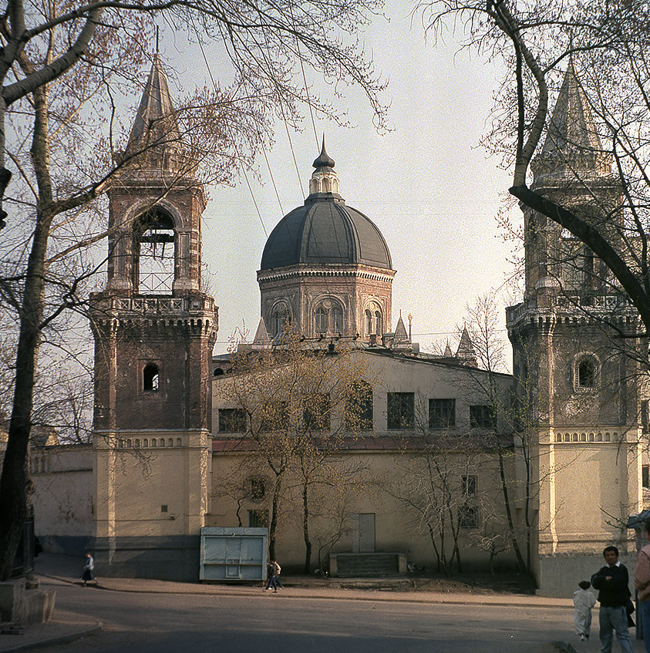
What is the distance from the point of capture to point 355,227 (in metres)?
71.6

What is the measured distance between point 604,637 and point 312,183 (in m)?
64.9

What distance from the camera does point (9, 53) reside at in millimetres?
13804

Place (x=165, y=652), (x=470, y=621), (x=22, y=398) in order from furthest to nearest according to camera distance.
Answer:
(x=470, y=621) → (x=22, y=398) → (x=165, y=652)

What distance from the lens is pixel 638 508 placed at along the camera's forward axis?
41.3m

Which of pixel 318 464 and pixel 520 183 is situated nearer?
pixel 520 183

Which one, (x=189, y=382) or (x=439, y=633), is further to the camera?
(x=189, y=382)

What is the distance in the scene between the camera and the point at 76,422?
28.4 meters

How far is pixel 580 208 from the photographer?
1873 cm

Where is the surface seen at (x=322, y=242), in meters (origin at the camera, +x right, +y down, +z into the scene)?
(-0.15, -5.54, 70.51)

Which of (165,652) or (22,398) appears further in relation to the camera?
(22,398)

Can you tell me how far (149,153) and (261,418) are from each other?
24139 mm

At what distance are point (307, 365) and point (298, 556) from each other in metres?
8.16

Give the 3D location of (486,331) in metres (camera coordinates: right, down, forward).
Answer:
(6.92, 0.23, 45.57)

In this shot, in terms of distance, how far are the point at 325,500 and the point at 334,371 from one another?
5269 millimetres

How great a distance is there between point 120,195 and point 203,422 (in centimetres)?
955

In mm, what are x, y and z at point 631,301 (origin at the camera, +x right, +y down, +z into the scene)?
(4616, -370, 15945)

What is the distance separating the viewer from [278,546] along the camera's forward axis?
44.7 metres

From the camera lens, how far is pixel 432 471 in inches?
1723

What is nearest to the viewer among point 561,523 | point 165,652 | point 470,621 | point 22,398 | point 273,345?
point 165,652

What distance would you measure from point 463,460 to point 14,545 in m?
27.6

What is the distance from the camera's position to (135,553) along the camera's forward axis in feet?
137

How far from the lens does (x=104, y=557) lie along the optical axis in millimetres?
41740
